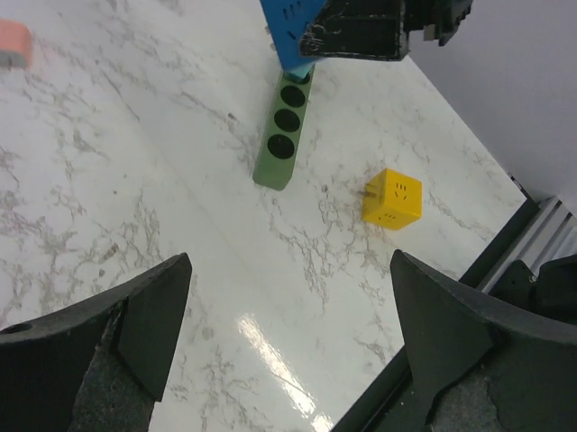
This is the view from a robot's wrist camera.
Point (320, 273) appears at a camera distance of 0.45 m.
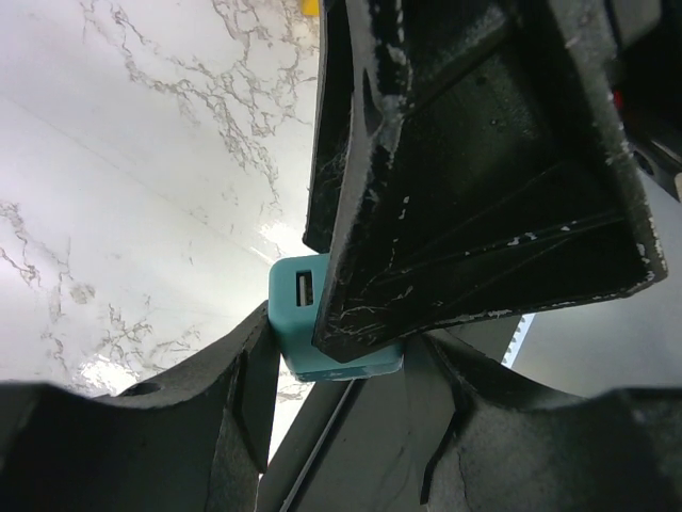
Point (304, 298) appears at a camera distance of 0.12 m.
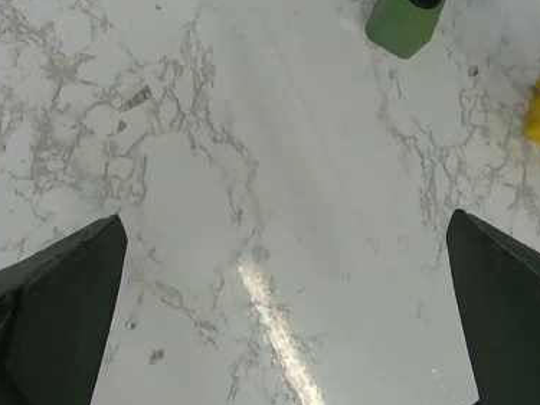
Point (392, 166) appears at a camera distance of 0.43 m.
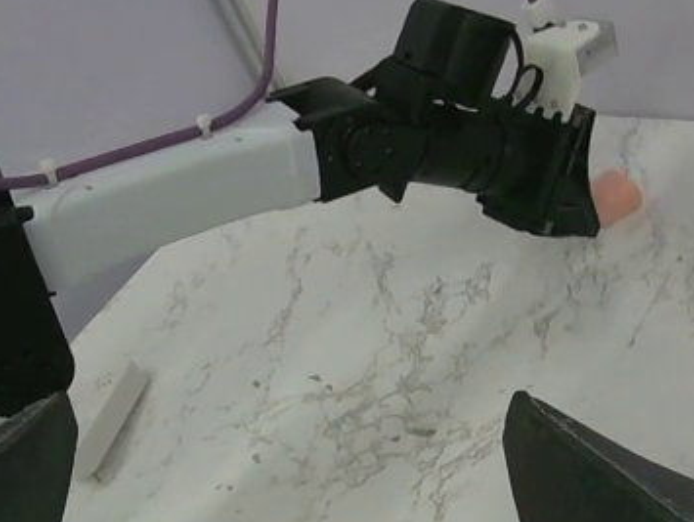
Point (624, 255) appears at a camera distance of 0.67 m.
